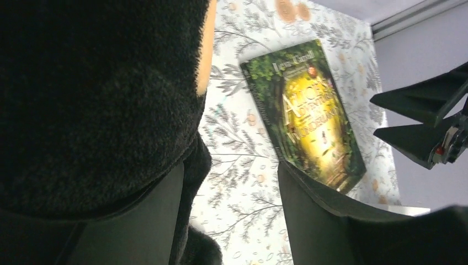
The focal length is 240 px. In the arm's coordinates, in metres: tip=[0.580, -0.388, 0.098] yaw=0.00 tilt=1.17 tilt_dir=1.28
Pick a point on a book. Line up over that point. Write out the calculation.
Book: pixel (291, 83)
Going straight down, the gripper lands at: (182, 170)
Gap right in the image ≈ 0.128 m
Gap up in the image ≈ 0.111 m
Image right, in the arm's axes = (cos(yaw), sin(yaw)) = (cos(0.00), sin(0.00)) = (1.000, 0.000)
Image up, in the arm's axes = (-sin(yaw), cos(yaw)) = (0.000, 1.000)
Move = gap right · image right + gap up · image up = 0.128 · (1.000, 0.000) + 0.111 · (0.000, 1.000) = (0.128, 0.111) m
Goal = tip + move = (0.580, -0.388) + (0.128, 0.111) = (0.708, -0.277) m
Length of the move = √(0.128² + 0.111²) = 0.169 m
Lined up before the move (within 0.02 m)? 0.169 ≥ 0.02, so no
